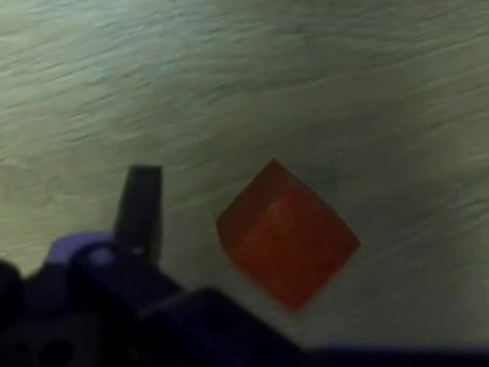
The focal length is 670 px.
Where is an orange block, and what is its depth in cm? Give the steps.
Pixel: (289, 243)
Endpoints: (239, 195), (329, 279)
Apparent size = sqrt((329 - 239)**2 + (279 - 195)**2) = 123 px
Physical size ~ 5.0 cm
Distance = focal length * physical size / apparent size = 670 * 5.0 / 123 = 27.2 cm
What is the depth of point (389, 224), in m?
0.303
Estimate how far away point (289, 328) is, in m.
0.307
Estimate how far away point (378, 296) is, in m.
0.307
